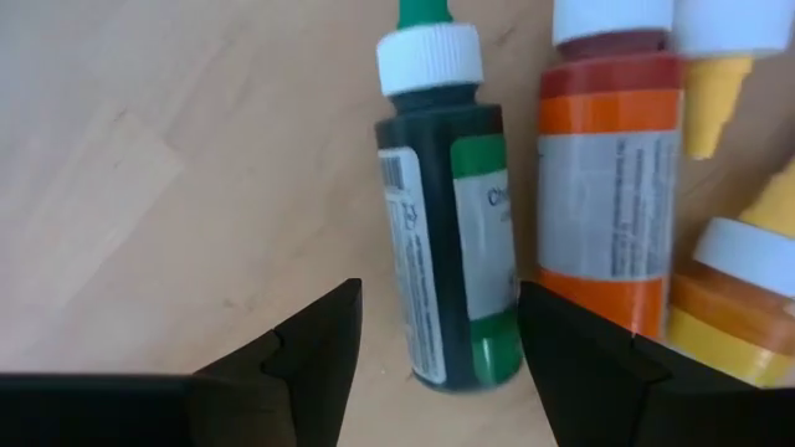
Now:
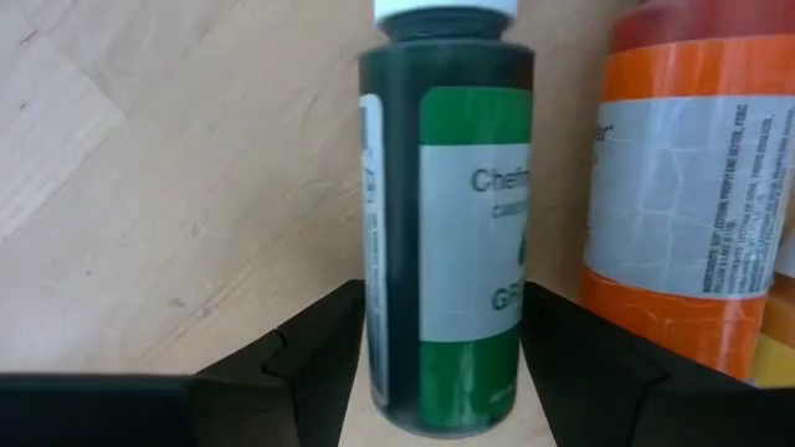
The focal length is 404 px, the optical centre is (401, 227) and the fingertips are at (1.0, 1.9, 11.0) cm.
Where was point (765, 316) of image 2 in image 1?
[674, 293]
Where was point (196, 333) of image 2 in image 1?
[242, 326]
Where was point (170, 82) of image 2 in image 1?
[219, 138]
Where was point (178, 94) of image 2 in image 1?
[224, 146]
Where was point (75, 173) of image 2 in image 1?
[151, 210]
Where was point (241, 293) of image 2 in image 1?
[277, 293]
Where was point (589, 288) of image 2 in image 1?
[539, 277]
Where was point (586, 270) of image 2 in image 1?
[537, 263]
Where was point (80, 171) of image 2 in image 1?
[154, 208]
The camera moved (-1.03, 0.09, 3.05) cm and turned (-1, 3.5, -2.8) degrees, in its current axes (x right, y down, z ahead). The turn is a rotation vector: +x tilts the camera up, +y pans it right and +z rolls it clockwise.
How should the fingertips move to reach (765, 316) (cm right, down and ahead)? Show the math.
Match in image 1: (674, 293)
Lens distortion: small
Without the rotation = (674, 293) rotated by (1, -3.5, 2.8) degrees = (636, 296)
Parallax in x = 636 - 765 = -129 px
Pixels from centre = 636 - 401 = 235 px
Depth = (focal length · move right - pixels from centre · move ahead) / parallax = (404 · (-1.03) - 235 · 3.05) / (-129) = (-416.12 - 716.75) / (-129) = -1132.87 / (-129) = 8.8 cm
Right of the camera = (x - centre x) · depth / focal length = (765 - 401) · 8.8 / 404 = 7.9 cm
Down from the camera = (y - centre y) · depth / focal length = (316 - 227) · 8.8 / 404 = 1.9 cm
From the fingertips = (right, down, depth) - fingertips = (7.9, 1.9, 8.8) - (1.0, 1.9, 11.0) = (6.9, 0.0, -2.2) cm
Would the fingertips close on that exact spot? no
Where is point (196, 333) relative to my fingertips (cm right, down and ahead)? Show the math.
Match in image 1: (242, 326)
Lens distortion: small
Without the rotation = (242, 326) rotated by (1, -3.5, 2.8) degrees = (209, 312)
Parallax in y = 312 - 333 = -21 px
Pixels from centre = 312 - 227 = 85 px
Depth = (focal length · move down - pixels from centre · move ahead) / parallax = (404 · 0.09 - 85 · 3.05) / (-21) = (36.36 - 259.25) / (-21) = -222.89 / (-21) = 10.6 cm
Right of the camera = (x - centre x) · depth / focal length = (196 - 401) · 10.6 / 404 = -5.4 cm
Down from the camera = (y - centre y) · depth / focal length = (333 - 227) · 10.6 / 404 = 2.8 cm
From the fingertips = (right, down, depth) - fingertips = (-5.4, 2.8, 10.6) - (1.0, 1.9, 11.0) = (-6.4, 0.9, -0.4) cm
Would the fingertips close on that exact spot? no
